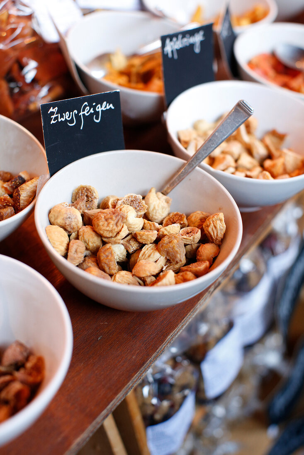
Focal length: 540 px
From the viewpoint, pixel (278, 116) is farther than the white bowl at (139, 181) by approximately 105 mm.
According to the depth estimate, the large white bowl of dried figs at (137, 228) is 504 mm from the camera.
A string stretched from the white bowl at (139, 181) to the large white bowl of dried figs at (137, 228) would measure 74 mm.
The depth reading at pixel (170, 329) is 488 mm.
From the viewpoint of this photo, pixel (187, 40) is 630 mm away.
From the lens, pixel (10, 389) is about 398 mm away.
